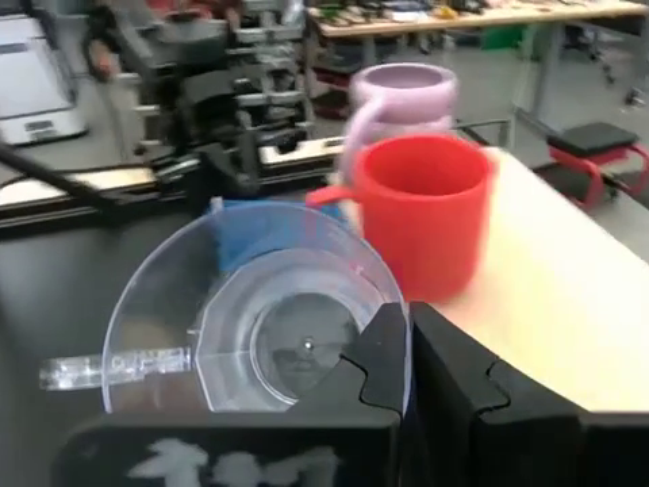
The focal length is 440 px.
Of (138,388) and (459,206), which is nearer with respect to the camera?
(138,388)

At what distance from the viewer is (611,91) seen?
124.25 inches

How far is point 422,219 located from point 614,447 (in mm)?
220

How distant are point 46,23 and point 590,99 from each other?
3.800 metres

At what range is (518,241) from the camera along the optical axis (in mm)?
343

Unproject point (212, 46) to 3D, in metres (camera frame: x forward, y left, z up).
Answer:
(0.504, 0.125, 0.223)

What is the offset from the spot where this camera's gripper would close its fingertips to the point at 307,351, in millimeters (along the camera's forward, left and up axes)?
(29, 25, -15)

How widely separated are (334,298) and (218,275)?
0.038 metres

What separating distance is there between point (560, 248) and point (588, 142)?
6.718 ft

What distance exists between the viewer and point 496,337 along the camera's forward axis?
27.1 cm

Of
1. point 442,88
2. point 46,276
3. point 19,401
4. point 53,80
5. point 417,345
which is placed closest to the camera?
point 417,345

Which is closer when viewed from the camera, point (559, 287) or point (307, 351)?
point (307, 351)

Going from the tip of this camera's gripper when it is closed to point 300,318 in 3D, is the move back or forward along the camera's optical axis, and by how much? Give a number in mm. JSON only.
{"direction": "forward", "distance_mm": 33}

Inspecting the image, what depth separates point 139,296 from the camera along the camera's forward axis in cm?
12.7

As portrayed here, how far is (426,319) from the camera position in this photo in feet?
0.291

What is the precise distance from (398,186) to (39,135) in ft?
12.602

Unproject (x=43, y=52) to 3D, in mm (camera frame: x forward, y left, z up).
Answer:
(3109, 1898, 1300)

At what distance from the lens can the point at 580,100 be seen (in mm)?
3034

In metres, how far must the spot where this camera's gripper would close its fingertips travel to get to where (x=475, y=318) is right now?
0.197

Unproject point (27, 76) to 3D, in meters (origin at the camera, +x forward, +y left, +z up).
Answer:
(3.162, 2.035, 1.150)

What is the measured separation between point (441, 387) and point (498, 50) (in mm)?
4680

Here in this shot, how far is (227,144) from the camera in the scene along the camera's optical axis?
51.7cm

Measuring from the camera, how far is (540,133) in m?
2.680

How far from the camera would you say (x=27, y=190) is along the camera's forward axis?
0.781 metres

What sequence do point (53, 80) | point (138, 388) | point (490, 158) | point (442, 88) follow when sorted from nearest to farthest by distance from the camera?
point (138, 388) < point (490, 158) < point (442, 88) < point (53, 80)

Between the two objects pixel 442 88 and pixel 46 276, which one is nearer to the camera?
pixel 442 88

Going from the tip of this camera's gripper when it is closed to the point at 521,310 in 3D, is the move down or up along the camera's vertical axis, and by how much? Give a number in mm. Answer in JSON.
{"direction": "down", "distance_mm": 27}
